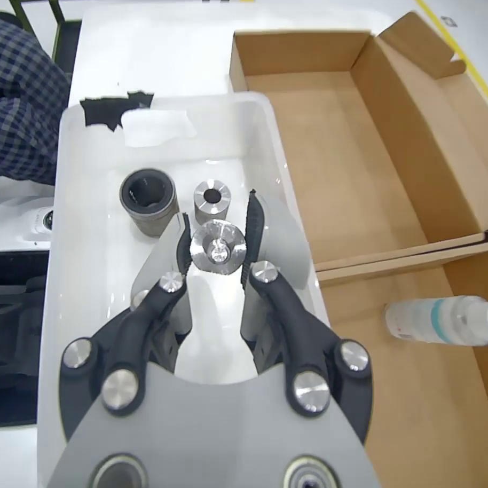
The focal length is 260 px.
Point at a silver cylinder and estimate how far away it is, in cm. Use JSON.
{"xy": [211, 196], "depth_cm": 26.9}
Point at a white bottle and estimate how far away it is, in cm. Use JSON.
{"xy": [464, 319], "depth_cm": 18.5}
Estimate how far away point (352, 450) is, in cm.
4.8
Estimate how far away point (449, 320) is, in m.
0.196
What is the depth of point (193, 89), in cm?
37.9
